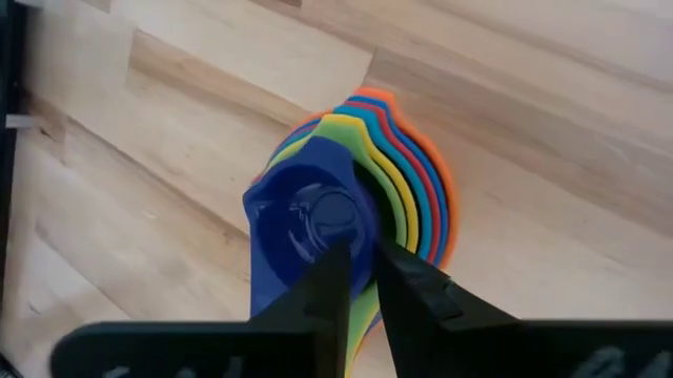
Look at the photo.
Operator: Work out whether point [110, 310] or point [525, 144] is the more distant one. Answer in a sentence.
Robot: Ranking point [110, 310] and point [525, 144] by depth, the farther comes out as point [110, 310].
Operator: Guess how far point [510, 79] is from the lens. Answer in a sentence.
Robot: The estimated depth of point [510, 79] from the camera is 0.154 m.
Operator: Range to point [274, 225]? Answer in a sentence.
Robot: The camera's distance to point [274, 225] comes out to 0.126 m.
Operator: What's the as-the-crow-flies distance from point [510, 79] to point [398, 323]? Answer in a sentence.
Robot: The vector from point [510, 79] to point [398, 323] has a length of 0.127 m.
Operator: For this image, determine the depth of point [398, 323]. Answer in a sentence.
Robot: The camera's distance to point [398, 323] comes out to 0.083 m.
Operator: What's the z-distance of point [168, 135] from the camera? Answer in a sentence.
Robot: Measured from the camera, point [168, 135] is 0.245 m away.
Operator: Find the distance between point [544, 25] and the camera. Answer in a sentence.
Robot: The picture puts point [544, 25] at a depth of 0.146 m.
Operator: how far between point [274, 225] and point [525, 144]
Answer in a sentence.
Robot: distance from point [274, 225] to point [525, 144] is roughly 0.118 m
